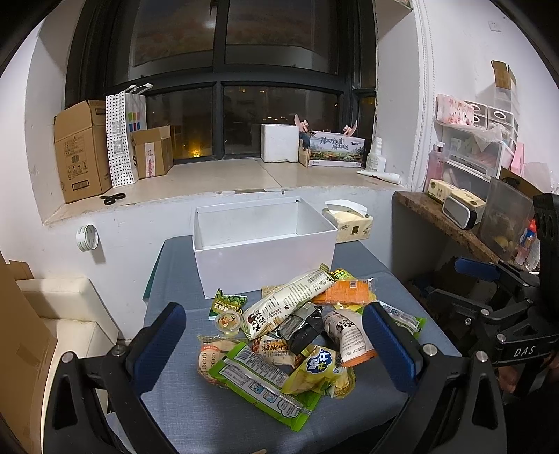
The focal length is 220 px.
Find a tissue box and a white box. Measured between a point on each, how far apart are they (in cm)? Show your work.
Tissue box: pixel (352, 221), depth ≈ 57.1 cm
White box: pixel (249, 246), depth ≈ 37.6 cm
Offset across the image ≈ 26.8 cm
Depth offset = 57.1 - 37.6 = 19.5 cm
Straight-line distance = √(offset across the image² + depth offset²) = √(26.8² + 19.5²) = 33.1 cm
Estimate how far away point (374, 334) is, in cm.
9.3
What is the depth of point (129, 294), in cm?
67.4
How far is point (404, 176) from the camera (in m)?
0.751
